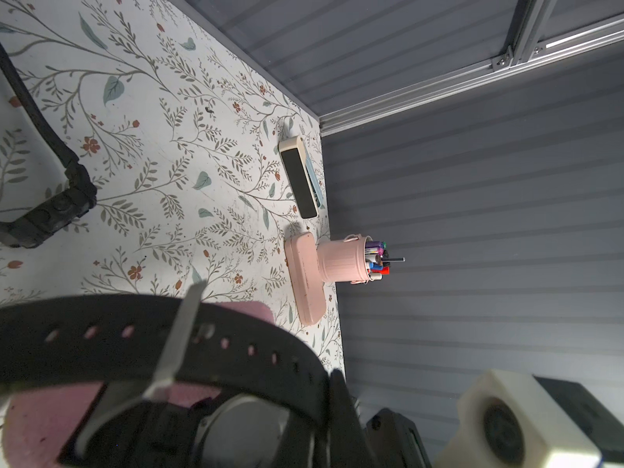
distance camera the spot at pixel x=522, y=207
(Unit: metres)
0.544
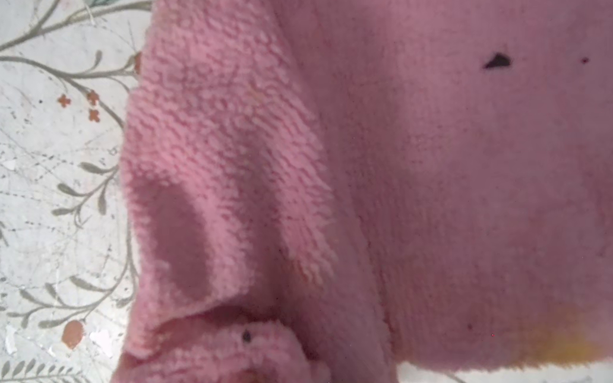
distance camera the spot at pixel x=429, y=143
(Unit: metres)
0.098
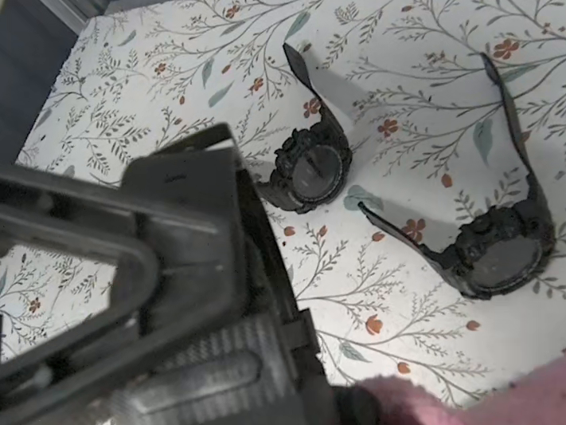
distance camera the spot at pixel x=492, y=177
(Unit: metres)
0.321
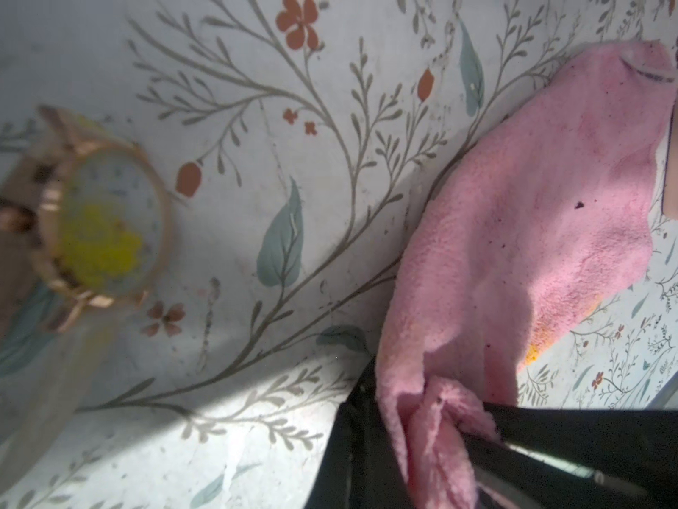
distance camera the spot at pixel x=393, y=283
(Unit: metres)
0.118
